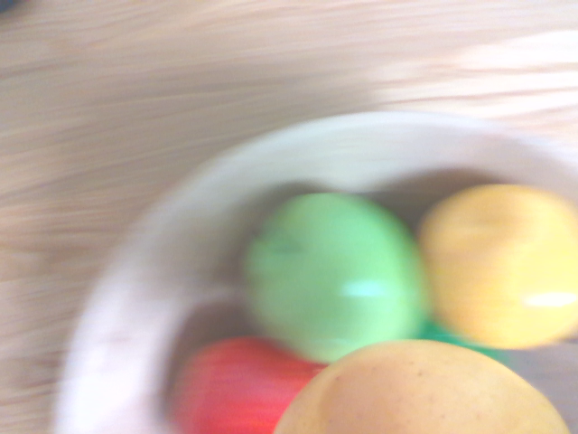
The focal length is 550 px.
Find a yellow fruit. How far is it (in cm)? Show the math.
Pixel: (498, 264)
Edges: (498, 185), (498, 347)
Apparent size = 347 - 185 = 162 px
True size ≈ 6.9 cm
Depth = focal length * true size / apparent size = 550 * 6.9 / 162 = 23.4 cm
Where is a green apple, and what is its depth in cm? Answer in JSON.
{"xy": [332, 274], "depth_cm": 23.4}
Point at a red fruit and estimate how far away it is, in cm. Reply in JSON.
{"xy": [239, 389], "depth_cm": 26.2}
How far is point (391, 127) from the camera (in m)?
0.253
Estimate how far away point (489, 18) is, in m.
0.363
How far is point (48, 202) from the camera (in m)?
0.380
